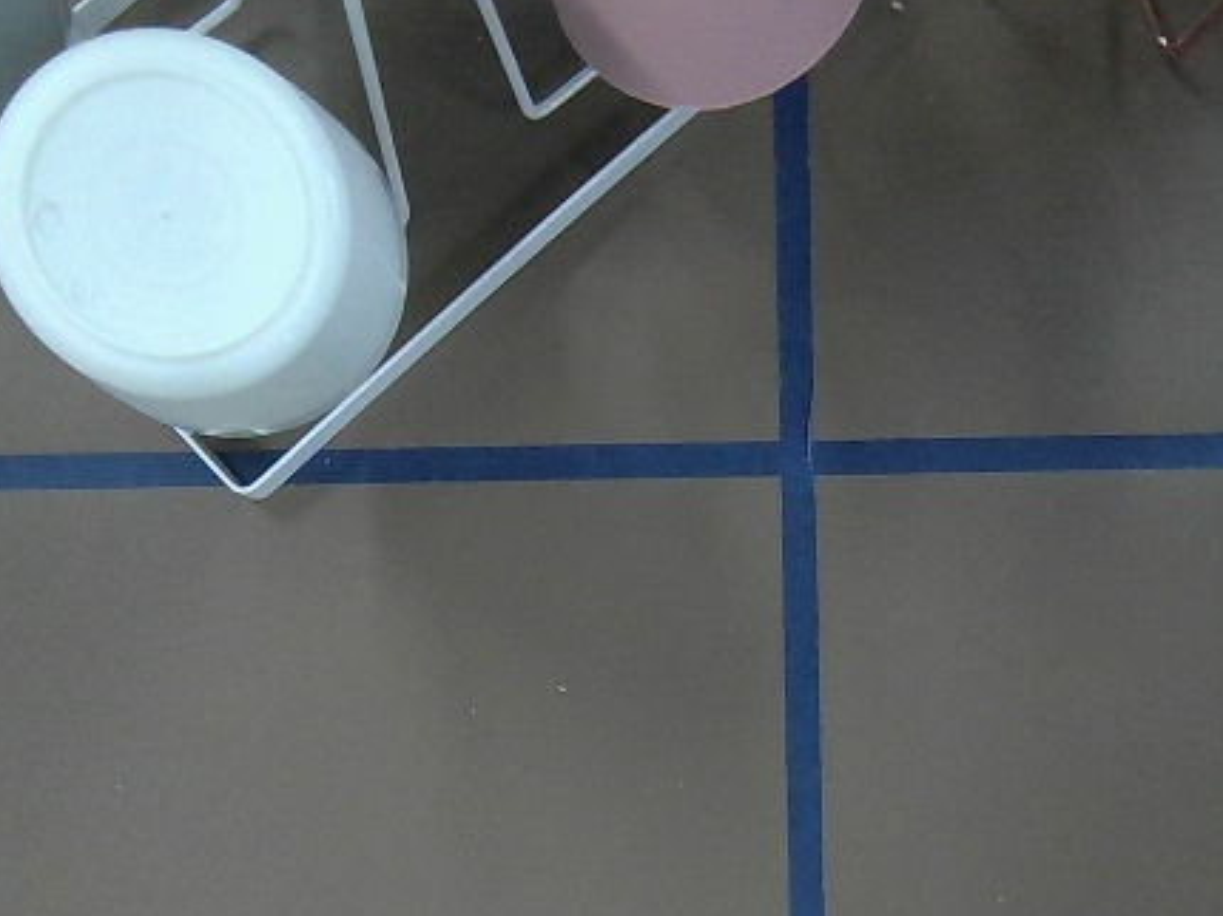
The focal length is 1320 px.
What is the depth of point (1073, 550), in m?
0.369
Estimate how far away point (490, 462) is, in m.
0.365
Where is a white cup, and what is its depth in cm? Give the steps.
Position in the image: (194, 231)
Endpoints: (89, 377), (298, 89)
Size in pixels = sqrt((298 - 89)**2 + (377 - 89)**2) = 356 px
Actual size ~ 5.6 cm
Distance from the camera = focal length * actual size / size in pixels = 1320 * 5.6 / 356 = 20.8 cm
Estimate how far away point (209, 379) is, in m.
0.214
